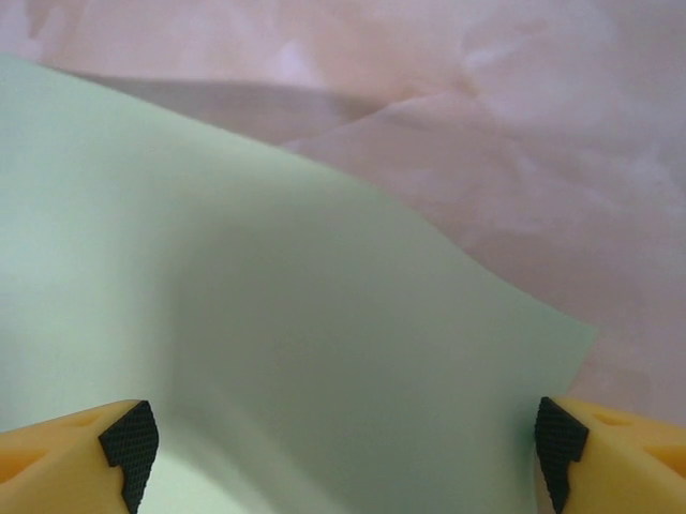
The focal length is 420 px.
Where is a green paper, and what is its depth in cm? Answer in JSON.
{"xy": [268, 284], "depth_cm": 10.5}
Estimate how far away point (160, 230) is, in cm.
11.0
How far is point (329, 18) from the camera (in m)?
0.10
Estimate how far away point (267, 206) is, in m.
0.11
